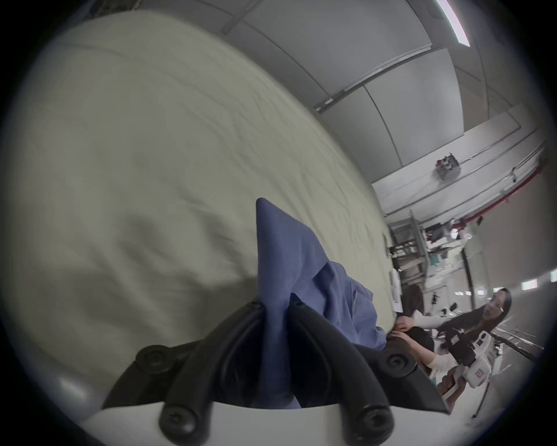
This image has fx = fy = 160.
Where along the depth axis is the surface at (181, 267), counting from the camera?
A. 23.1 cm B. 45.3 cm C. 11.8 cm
C.
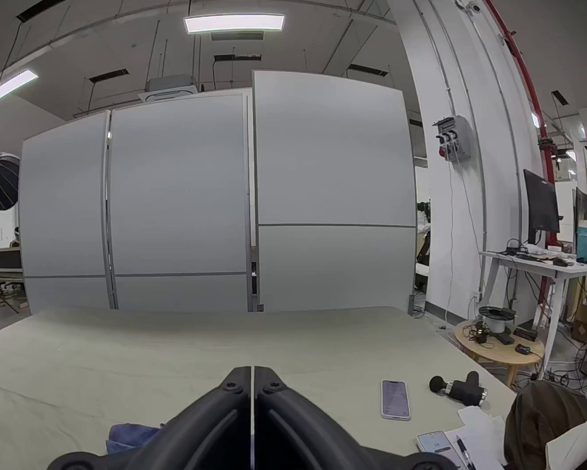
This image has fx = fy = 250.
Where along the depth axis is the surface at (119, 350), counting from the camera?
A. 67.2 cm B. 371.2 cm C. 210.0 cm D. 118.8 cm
A.
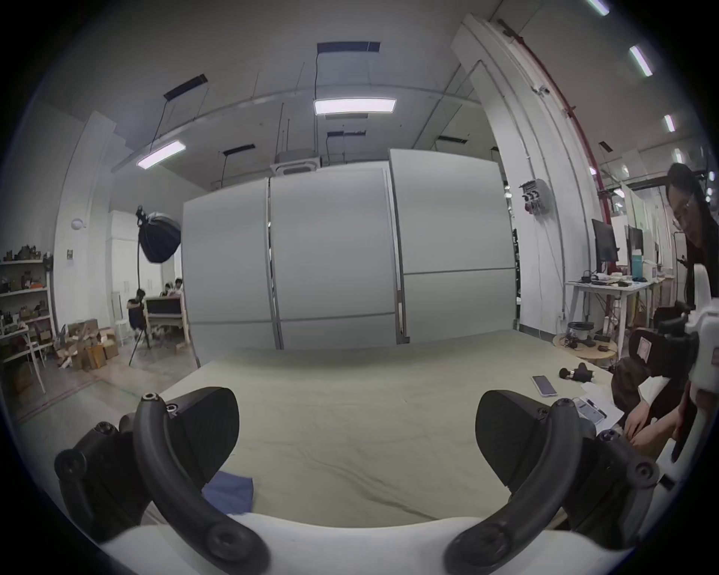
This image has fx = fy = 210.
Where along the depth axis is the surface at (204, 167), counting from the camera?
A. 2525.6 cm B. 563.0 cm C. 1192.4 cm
B.
